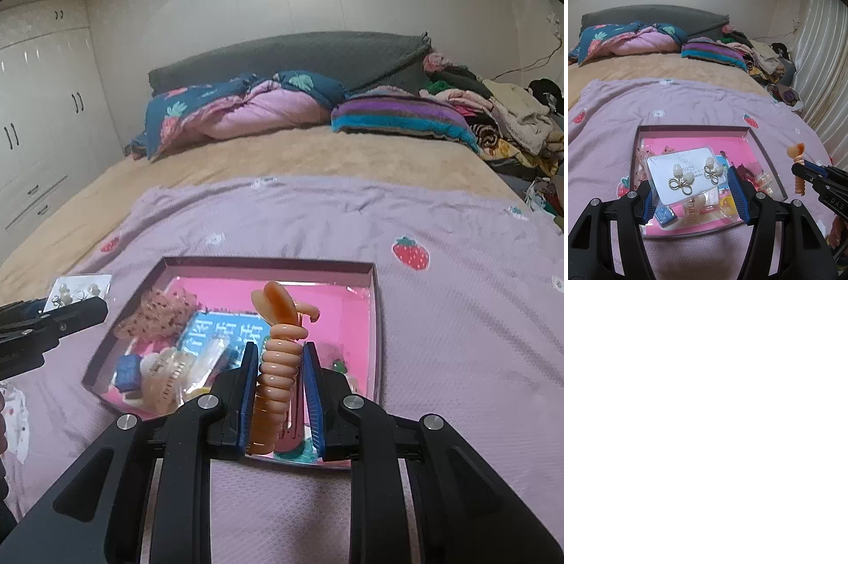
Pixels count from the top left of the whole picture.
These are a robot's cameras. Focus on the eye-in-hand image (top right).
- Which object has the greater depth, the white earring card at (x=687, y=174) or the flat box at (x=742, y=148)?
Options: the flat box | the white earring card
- the flat box
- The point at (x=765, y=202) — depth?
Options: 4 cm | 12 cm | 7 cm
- 7 cm
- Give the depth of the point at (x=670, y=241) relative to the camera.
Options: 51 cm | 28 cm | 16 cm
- 16 cm
